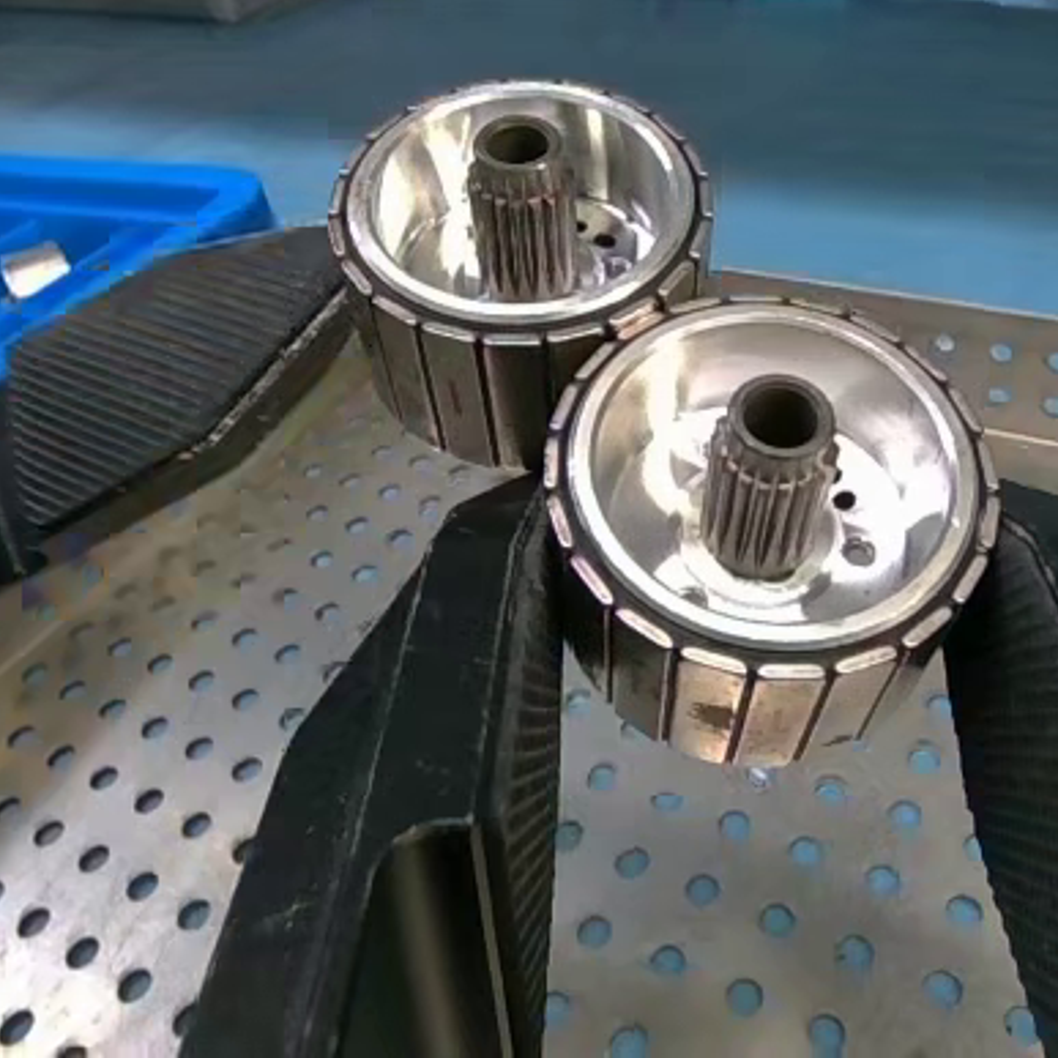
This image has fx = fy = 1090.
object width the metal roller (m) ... 0.034
